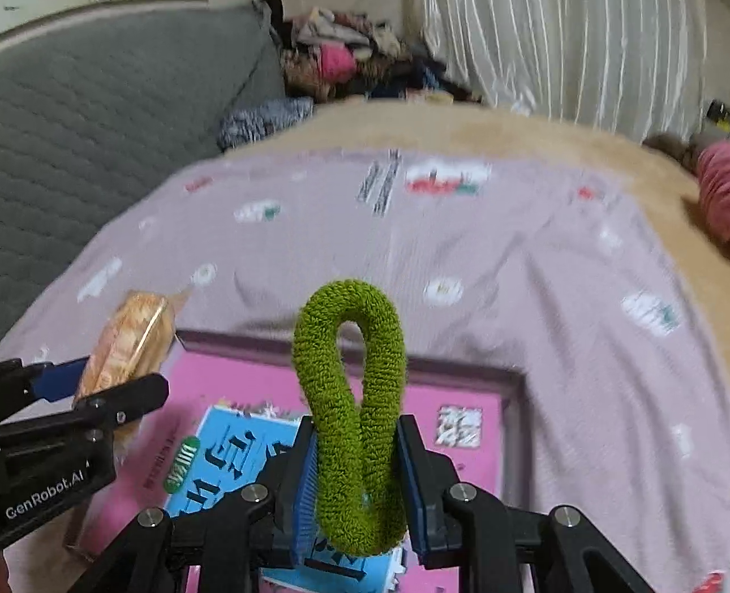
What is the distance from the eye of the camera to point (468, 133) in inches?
31.75

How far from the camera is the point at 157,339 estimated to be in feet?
0.523

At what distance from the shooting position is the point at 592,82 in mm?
1586

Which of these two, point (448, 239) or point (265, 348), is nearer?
point (265, 348)

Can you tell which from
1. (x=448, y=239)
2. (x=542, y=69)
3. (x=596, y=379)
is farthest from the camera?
(x=542, y=69)

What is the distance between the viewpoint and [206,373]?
286 mm

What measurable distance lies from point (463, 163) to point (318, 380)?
592mm

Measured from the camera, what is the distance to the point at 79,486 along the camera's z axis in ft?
0.224

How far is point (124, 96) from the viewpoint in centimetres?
61.4

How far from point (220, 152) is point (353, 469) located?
3.678ft

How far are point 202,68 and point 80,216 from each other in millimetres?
646

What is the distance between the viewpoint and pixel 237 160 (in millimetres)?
744

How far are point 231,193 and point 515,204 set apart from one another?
1.530 ft

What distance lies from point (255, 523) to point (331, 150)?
732 mm

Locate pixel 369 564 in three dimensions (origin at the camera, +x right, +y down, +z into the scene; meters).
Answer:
(0.003, 0.160, 0.164)

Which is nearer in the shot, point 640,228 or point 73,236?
point 640,228

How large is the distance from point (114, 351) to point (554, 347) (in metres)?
0.318

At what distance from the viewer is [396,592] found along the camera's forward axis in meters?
0.148

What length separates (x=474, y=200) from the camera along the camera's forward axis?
47.6cm

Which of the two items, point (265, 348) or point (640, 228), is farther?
point (640, 228)

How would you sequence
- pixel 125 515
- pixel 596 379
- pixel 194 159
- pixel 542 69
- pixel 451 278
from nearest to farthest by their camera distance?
pixel 125 515, pixel 596 379, pixel 451 278, pixel 194 159, pixel 542 69

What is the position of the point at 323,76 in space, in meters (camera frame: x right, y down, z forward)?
(-0.170, -0.957, 1.278)

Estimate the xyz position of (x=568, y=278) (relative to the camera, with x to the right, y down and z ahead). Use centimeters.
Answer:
(21.7, -2.5, 32.7)
